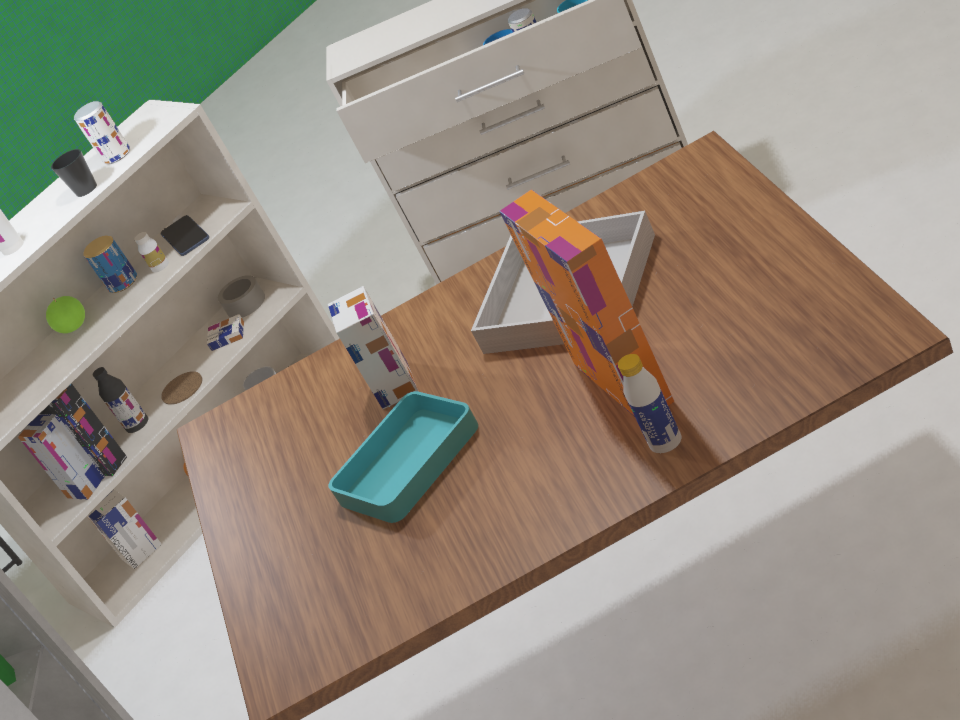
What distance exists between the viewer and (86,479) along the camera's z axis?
130.29 inches

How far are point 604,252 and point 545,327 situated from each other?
363 millimetres

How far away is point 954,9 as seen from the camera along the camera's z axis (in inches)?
153.61

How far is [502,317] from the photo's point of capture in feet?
8.065

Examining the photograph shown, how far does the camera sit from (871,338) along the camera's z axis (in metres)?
2.080

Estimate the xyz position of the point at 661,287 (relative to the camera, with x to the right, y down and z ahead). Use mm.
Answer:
(278, -111, 2354)

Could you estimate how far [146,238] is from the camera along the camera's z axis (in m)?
3.360

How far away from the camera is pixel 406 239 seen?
4.141 meters

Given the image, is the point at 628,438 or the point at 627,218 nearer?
the point at 628,438

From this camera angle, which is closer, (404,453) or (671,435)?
(671,435)

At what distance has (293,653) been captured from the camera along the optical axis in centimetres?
207.4

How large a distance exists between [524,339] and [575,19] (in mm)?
957

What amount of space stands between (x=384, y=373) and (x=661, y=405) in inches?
20.27

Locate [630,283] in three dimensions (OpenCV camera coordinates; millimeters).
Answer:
(230, -117, 2350)

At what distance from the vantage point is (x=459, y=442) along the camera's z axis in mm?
2251

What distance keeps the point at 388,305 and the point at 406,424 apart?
1606 millimetres

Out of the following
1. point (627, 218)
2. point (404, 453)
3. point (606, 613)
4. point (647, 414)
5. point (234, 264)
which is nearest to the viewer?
point (647, 414)
